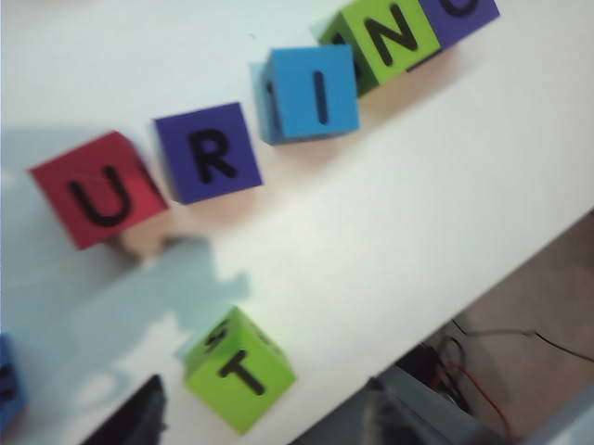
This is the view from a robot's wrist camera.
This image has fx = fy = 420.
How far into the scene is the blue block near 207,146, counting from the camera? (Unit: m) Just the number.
0.243
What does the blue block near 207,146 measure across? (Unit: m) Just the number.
0.049
